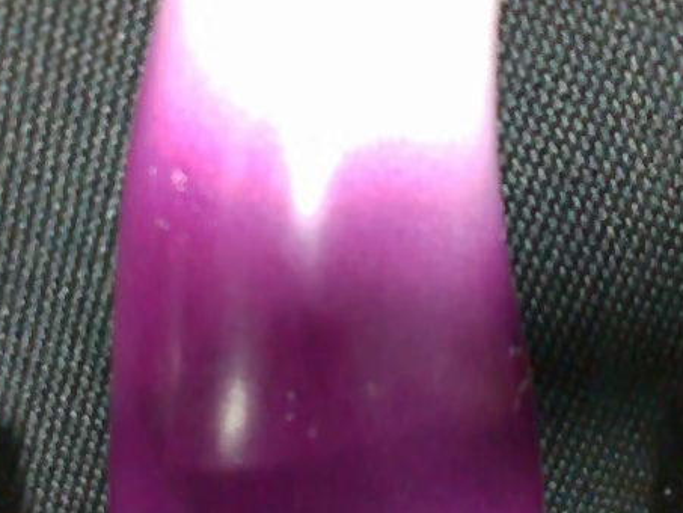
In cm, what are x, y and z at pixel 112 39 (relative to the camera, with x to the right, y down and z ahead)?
(-2.9, -2.7, 11.3)

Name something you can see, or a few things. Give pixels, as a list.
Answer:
- eggplant [323,343]

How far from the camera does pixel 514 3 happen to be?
11.3cm

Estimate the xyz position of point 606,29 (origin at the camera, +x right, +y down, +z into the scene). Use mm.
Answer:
(33, -28, 115)

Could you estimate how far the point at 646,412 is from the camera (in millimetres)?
133

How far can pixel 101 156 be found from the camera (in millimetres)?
118

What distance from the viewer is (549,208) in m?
0.122

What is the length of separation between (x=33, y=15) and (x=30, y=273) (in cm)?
3.4

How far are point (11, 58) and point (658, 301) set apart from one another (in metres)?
0.091

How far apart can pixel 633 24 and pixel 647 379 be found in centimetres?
4.9

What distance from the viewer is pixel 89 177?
11.9 cm

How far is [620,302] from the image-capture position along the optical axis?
127 mm

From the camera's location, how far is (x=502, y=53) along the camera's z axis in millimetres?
115

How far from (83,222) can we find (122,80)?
2.0cm

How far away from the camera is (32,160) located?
0.387ft
